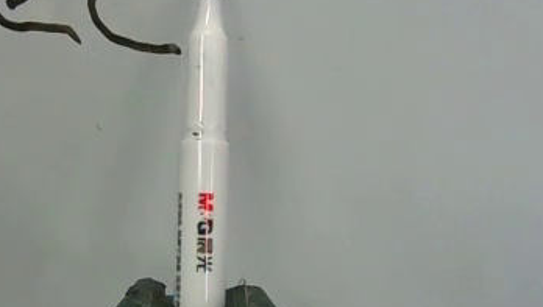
<question>Point (258, 49) — depth?</question>
<answer>~14.8 cm</answer>
<question>If I'm looking through this camera, how far away is point (216, 42)?</question>
<answer>~13.7 cm</answer>
<question>Estimate, in the real 3D scene, the distance from point (216, 42) to point (41, 201).</question>
<answer>~7.1 cm</answer>
<question>Point (532, 292) — depth?</question>
<answer>~17.0 cm</answer>
<question>what is distance of point (41, 201) to the camera</question>
<answer>~17.3 cm</answer>
<question>How far does point (448, 194) lie from the point of view of this shot?</question>
<answer>~15.9 cm</answer>
